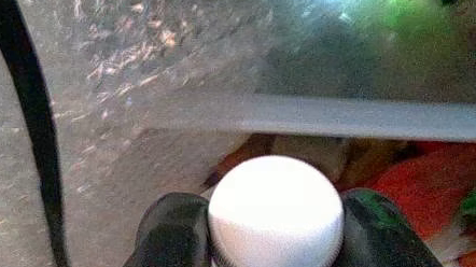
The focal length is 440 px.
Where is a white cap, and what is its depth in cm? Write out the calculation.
Position in the image: (274, 207)
Opposite edges: (209, 226), (341, 226)
Apparent size = 341 - 209 = 132 px
Real size: about 2.7 cm
Distance = focal length * real size / apparent size = 440 * 2.7 / 132 = 9.0 cm
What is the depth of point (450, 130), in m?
0.345
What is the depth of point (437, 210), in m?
0.452
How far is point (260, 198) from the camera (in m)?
0.089
